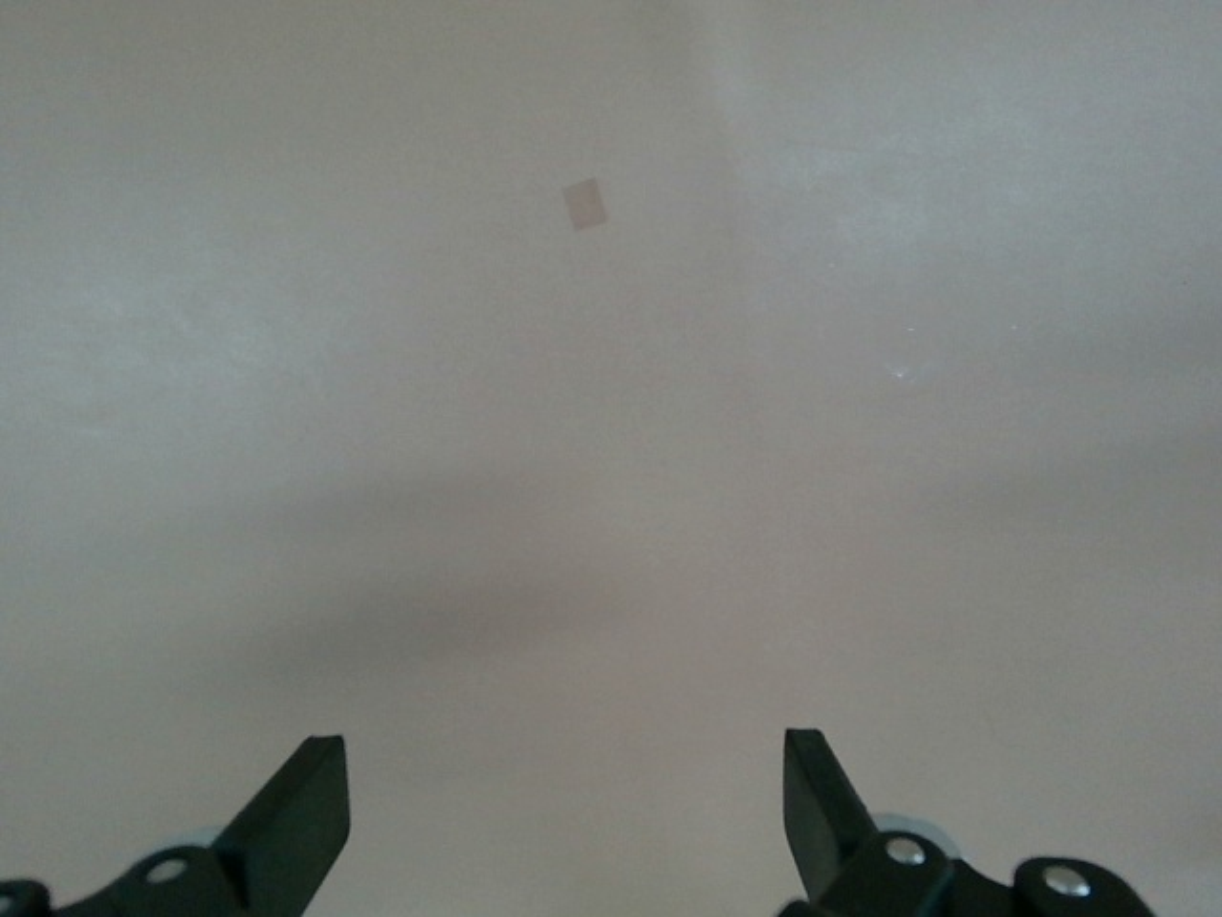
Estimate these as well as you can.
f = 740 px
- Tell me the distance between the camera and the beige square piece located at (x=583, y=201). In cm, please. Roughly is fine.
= 49
